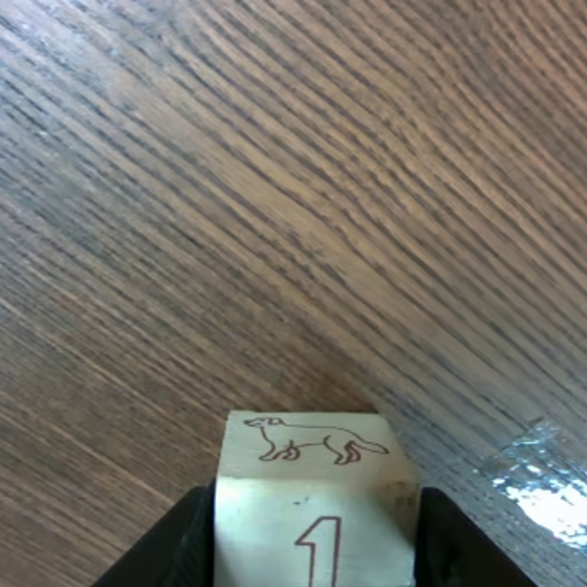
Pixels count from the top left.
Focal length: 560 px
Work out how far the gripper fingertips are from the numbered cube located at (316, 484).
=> 1.8 cm.
